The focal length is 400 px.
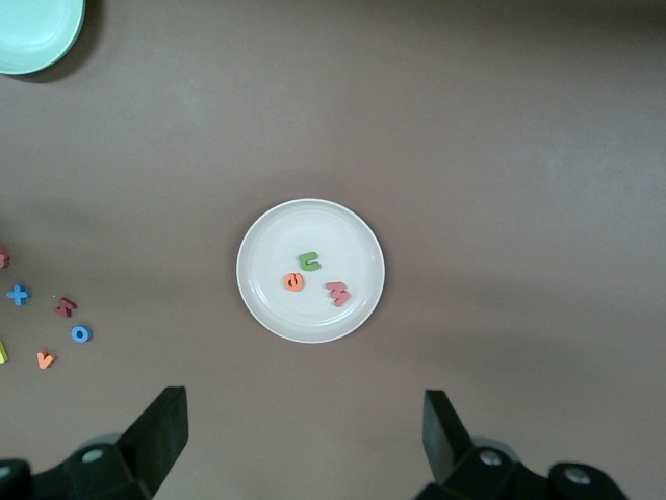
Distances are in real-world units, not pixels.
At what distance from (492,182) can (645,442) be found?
17.51 inches

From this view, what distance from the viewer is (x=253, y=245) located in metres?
0.544

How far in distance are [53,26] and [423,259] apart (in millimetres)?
580

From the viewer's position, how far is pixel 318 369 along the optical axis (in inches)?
23.16

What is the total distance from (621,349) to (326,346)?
419 millimetres

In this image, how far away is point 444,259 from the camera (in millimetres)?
555

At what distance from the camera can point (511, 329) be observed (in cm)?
56.6

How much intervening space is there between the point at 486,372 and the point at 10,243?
0.712 meters

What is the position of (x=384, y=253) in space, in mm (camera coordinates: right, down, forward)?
(67, 3, 556)

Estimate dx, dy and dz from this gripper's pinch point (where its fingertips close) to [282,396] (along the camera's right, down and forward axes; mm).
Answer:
(-68, 155, 434)

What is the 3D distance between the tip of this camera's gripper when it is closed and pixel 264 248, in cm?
40.1

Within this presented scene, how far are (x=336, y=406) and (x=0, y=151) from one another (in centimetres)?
59.8

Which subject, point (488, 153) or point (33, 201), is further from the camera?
point (33, 201)

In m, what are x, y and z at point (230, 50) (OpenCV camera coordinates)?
(-0.137, -0.262, 0.521)

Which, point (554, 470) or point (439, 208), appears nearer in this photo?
point (554, 470)

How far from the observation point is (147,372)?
602 mm

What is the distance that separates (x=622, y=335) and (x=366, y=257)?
379 millimetres

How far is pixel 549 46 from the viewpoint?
505 mm

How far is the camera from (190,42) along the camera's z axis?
1.713 feet

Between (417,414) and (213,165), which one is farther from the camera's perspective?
(417,414)

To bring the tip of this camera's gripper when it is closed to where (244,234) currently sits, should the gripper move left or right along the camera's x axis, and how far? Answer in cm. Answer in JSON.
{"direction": "left", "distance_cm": 11.7}

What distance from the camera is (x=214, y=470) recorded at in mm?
624

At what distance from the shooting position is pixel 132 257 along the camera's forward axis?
574 millimetres

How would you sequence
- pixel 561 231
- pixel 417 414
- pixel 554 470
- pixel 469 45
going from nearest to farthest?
pixel 554 470 → pixel 469 45 → pixel 561 231 → pixel 417 414

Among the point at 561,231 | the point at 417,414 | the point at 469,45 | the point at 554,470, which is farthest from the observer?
the point at 417,414

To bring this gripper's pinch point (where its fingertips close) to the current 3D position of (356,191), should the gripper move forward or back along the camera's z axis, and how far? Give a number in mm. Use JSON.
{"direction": "forward", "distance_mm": 381}

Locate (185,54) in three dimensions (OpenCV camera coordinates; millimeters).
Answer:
(-197, -259, 525)
